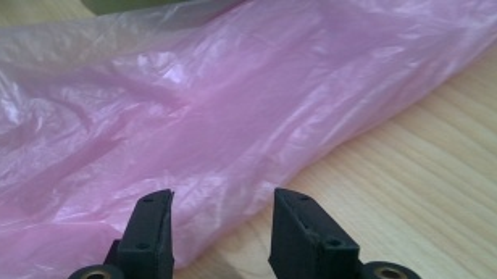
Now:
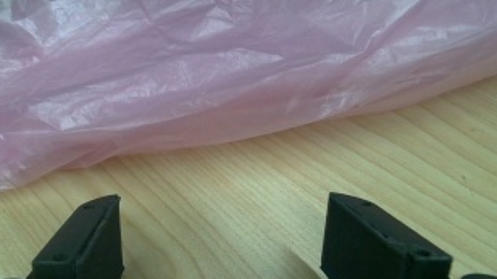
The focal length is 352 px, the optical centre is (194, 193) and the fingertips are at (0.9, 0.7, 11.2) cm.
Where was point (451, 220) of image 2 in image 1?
[494, 222]
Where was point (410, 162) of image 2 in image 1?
[457, 167]
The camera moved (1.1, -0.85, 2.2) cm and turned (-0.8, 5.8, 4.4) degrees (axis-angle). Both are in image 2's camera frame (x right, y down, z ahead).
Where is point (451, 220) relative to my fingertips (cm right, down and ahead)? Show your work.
Same point in image 1: (494, 222)
Lens distortion: small
Without the rotation = (494, 222) rotated by (0.8, -5.8, -4.4) degrees = (438, 195)
Shift in y = 195 - 220 = -25 px
Pixels from centre = 195 - 193 = 2 px
Depth = (focal length × move down - pixels from centre × move ahead) / shift = (352 × (-0.85) - 2 × 2.2) / (-25) = (-299.2 - 4.4) / (-25) = -303.6 / (-25) = 12.1 cm
Right of the camera = (x - centre x) × depth / focal length = (451 - 194) × 12.1 / 352 = 8.8 cm
Down from the camera = (y - centre y) × depth / focal length = (220 - 193) × 12.1 / 352 = 0.9 cm
Offset = (right, down, depth) - fingertips = (8.8, 0.9, 12.1) - (0.9, 0.7, 11.2) = (7.9, 0.2, 0.9) cm
If I closed now, would that point be between the fingertips? no
